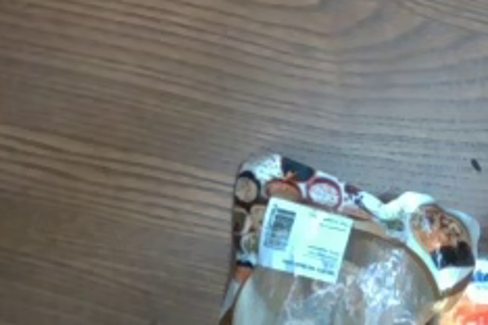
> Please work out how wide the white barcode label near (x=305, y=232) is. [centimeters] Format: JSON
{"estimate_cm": 4.6}
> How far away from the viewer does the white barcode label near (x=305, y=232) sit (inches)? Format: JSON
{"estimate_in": 14.9}
